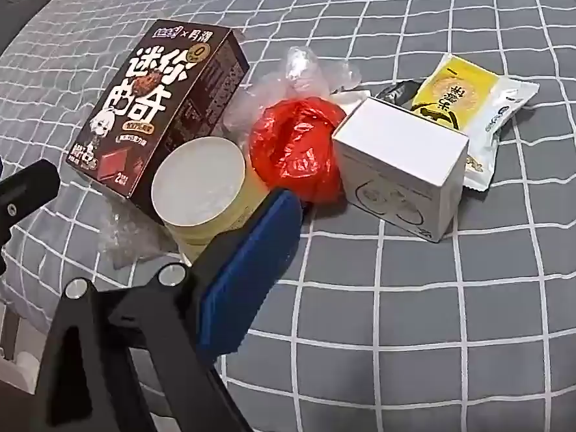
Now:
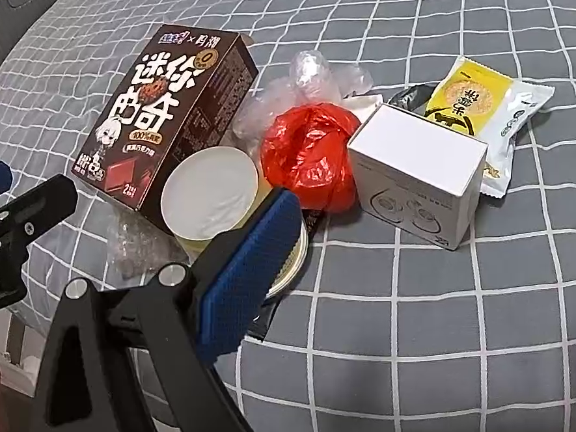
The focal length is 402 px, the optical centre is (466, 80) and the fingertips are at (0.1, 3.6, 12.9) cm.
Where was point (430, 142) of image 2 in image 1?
[417, 135]
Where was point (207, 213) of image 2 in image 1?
[196, 202]
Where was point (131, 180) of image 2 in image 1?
[123, 169]
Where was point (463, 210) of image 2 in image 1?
[445, 202]
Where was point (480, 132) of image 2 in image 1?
[464, 127]
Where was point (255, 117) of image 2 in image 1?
[246, 110]
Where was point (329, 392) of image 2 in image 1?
[312, 381]
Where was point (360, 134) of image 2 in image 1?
[345, 125]
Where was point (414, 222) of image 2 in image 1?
[397, 214]
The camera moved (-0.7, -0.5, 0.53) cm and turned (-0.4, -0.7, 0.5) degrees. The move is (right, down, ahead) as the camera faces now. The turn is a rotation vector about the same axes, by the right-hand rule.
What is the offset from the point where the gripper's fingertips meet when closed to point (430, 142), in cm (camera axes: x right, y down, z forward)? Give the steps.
Match in image 1: (417, 135)
Lens distortion: small
Corrected for the turn = (417, 135) rotated by (0.4, 0.7, -0.5) degrees = (422, 132)
Parallax in y = 132 - 142 = -10 px
Pixels from centre = 132 - 80 = 52 px
Depth = (focal length · move down - pixels from centre · move ahead) / parallax = (402 · (-0.5) - 52 · 0.53) / (-10) = (-201 - 27.56) / (-10) = -228.56 / (-10) = 22.9 cm
Right of the camera = (x - centre x) · depth / focal length = (430 - 466) · 22.9 / 402 = -2.1 cm
Down from the camera = (y - centre y) · depth / focal length = (142 - 80) · 22.9 / 402 = 3.5 cm
From the fingertips = (right, down, depth) - fingertips = (-2.1, 3.5, 22.9) - (0.1, 3.6, 12.9) = (-2.2, -0.1, 10.0) cm
Would the fingertips close on that exact spot? no
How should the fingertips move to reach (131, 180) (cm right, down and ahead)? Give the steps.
Match in image 1: (123, 169)
Lens distortion: too large to triangulate
Depth by eye ≈ 17.5 cm
Right of the camera ≈ -20.5 cm
Down from the camera ≈ 6.1 cm
From the fingertips = (right, down, depth) - fingertips = (-20.5, 6.1, 17.5) - (0.1, 3.6, 12.9) = (-20.6, 2.5, 4.6) cm
Would the fingertips close on that exact spot? no
